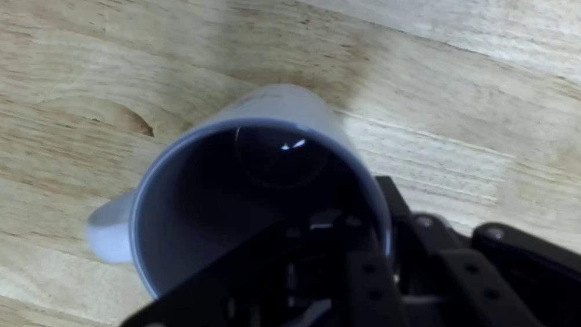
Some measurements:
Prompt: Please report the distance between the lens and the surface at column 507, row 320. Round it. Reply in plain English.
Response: From the viewpoint of this photo, the surface at column 507, row 320 is 8 centimetres away.

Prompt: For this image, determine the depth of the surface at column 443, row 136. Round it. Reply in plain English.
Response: The distance between the lens and the surface at column 443, row 136 is 26 centimetres.

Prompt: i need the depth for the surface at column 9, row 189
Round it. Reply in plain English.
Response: The z-distance from the camera to the surface at column 9, row 189 is 29 centimetres.

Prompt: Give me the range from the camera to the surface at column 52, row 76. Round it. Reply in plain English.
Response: The distance between the lens and the surface at column 52, row 76 is 26 centimetres.

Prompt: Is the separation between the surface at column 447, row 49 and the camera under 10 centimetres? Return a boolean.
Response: False

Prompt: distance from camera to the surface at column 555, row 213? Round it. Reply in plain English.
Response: The camera is separated from the surface at column 555, row 213 by 27 centimetres.

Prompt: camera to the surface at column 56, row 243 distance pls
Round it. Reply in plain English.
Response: Along the camera's viewing axis, the surface at column 56, row 243 is 30 centimetres out.

